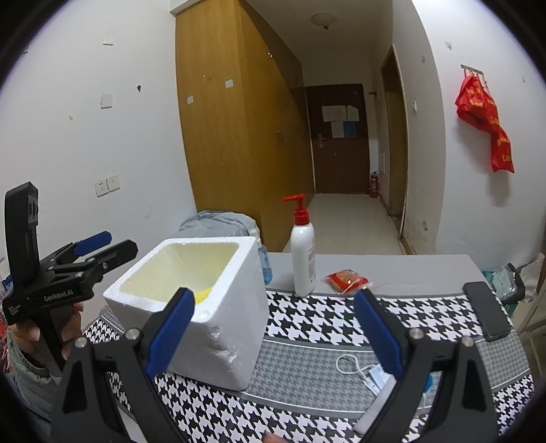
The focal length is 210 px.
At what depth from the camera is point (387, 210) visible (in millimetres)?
2640

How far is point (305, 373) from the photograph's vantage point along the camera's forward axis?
0.788ft

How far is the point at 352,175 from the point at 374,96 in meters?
1.527

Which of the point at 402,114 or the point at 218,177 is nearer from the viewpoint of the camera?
the point at 218,177

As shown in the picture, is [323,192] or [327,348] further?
[323,192]

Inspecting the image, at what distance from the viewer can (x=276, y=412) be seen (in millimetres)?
185

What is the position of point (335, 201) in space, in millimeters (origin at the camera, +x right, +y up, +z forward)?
(1038, 344, 3403)

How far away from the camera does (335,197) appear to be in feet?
11.865

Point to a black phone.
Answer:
(486, 310)

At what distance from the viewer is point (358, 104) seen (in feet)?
9.973

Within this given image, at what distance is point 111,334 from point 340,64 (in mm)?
4254

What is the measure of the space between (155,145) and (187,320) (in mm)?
1526

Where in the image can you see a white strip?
(373, 409)

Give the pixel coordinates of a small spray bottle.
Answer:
(264, 258)

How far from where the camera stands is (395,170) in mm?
2313

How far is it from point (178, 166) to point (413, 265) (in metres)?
1.624

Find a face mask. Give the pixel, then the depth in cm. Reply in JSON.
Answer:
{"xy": [373, 373], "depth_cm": 20.5}

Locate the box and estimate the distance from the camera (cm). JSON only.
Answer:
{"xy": [204, 324], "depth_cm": 16.2}

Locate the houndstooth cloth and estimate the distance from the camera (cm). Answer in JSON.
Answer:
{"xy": [307, 316], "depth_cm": 35.0}

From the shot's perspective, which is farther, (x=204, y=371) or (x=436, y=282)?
(x=436, y=282)

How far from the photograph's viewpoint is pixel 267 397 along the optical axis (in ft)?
0.681

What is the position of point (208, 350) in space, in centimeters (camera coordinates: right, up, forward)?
(-6.7, -13.3, 17.9)

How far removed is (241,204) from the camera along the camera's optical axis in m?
1.586
